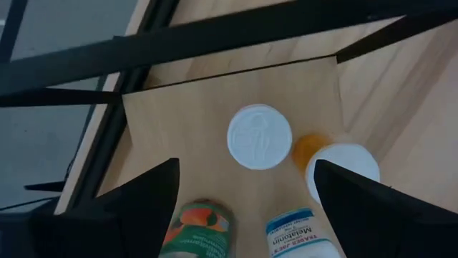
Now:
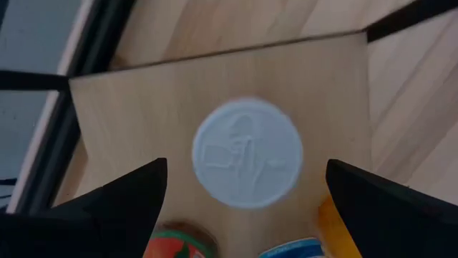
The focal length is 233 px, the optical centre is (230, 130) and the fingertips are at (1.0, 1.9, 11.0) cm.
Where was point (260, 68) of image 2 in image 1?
[262, 82]
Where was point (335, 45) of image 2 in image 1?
[315, 66]
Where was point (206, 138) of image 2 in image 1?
[235, 129]
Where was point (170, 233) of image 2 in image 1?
[200, 205]
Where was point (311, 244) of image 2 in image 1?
[305, 210]
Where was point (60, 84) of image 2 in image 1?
[110, 99]
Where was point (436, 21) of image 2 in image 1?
[390, 45]
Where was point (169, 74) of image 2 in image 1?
[196, 88]
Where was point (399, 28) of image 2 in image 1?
[362, 53]
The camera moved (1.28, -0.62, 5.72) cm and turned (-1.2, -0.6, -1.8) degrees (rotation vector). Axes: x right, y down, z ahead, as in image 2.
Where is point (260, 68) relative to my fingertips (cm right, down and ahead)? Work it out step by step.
Match in image 1: (262, 82)
Lens distortion: small
Without the rotation = (262, 82) rotated by (1.2, 0.6, 1.8) degrees = (266, 78)
Parallax in y = 78 - 68 = 10 px
Pixels from centre = 78 - 130 = -52 px
Depth = (focal length * move down - pixels from centre * move ahead) / parallax = (233 * (-0.62) - (-52) * 5.72) / 10 = (-144.46 - (-297.44)) / 10 = 152.98 / 10 = 15.3 cm
Right of the camera = (x - centre x) * depth / focal length = (260 - 230) * 15.3 / 233 = 2.0 cm
Down from the camera = (y - centre y) * depth / focal length = (68 - 130) * 15.3 / 233 = -4.1 cm
Offset = (right, down, depth) - fingertips = (2.0, -4.1, 15.3) - (1.0, 1.9, 11.0) = (1.0, -6.0, 4.3) cm
Between the fingers? no
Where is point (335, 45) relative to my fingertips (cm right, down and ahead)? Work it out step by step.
Match in image 1: (315, 66)
Lens distortion: small
Without the rotation = (315, 66) rotated by (1.2, 0.6, 1.8) degrees = (320, 63)
Parallax in y = 63 - 45 = 18 px
Pixels from centre = 63 - 130 = -67 px
Depth = (focal length * move down - pixels from centre * move ahead) / parallax = (233 * (-0.62) - (-67) * 5.72) / 18 = (-144.46 - (-383.24)) / 18 = 238.78 / 18 = 13.3 cm
Right of the camera = (x - centre x) * depth / focal length = (335 - 230) * 13.3 / 233 = 6.0 cm
Down from the camera = (y - centre y) * depth / focal length = (45 - 130) * 13.3 / 233 = -4.9 cm
Offset = (right, down, depth) - fingertips = (6.0, -4.9, 13.3) - (1.0, 1.9, 11.0) = (5.0, -6.8, 2.3) cm
Between the fingers? no
